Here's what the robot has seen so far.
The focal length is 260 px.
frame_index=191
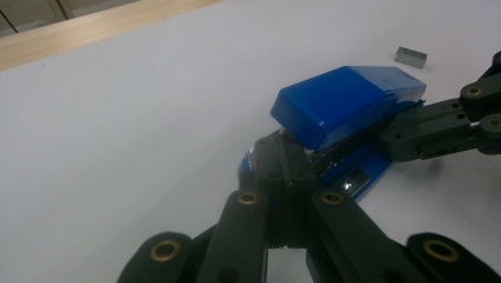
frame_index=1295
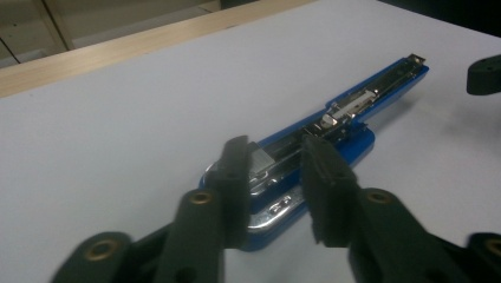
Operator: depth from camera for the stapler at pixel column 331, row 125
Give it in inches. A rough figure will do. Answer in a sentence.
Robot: The distance between the lens and the stapler at pixel column 331, row 125 is 7in.
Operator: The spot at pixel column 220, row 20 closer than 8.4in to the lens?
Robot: No.
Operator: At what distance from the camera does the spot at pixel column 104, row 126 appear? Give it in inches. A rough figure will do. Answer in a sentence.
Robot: In camera coordinates, the spot at pixel column 104, row 126 has a depth of 8in.
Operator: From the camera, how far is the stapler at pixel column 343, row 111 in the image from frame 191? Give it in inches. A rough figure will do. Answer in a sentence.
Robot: The range from the camera to the stapler at pixel column 343, row 111 in the image from frame 191 is 3in.
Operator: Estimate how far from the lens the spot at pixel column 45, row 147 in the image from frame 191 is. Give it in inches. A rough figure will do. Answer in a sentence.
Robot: The spot at pixel column 45, row 147 in the image from frame 191 is at a depth of 6in.
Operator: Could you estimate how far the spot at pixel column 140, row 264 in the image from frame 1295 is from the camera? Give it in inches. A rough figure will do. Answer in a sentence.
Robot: The spot at pixel column 140, row 264 in the image from frame 1295 is at a depth of 3in.
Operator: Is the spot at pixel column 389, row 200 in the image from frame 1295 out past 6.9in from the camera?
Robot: No.
